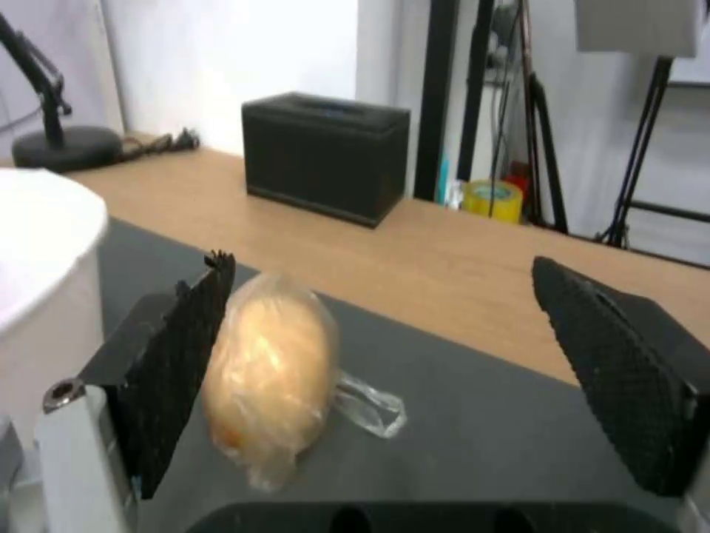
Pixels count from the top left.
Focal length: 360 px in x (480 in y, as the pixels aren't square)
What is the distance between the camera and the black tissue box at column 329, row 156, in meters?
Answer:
0.444 meters.
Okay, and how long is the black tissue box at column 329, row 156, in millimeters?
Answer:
About 223 millimeters.
